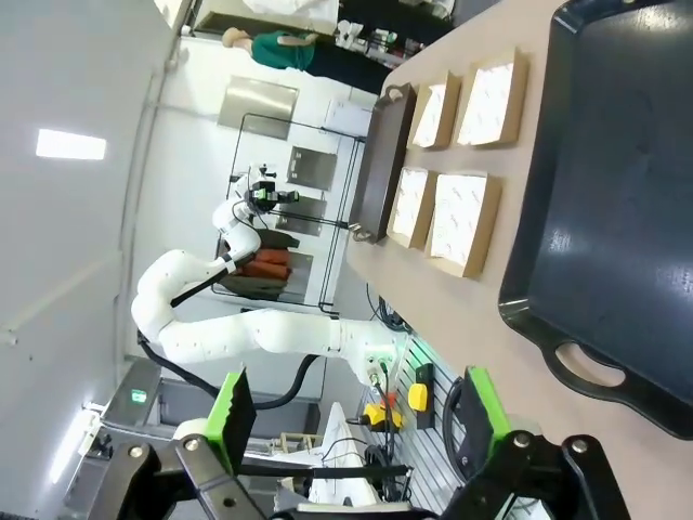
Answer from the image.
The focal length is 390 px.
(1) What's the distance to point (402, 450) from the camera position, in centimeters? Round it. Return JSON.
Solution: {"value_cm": 91}
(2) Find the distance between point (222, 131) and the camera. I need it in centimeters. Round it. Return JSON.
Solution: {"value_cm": 404}
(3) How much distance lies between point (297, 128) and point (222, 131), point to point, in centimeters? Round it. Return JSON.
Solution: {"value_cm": 85}
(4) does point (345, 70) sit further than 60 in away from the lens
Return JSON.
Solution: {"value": true}
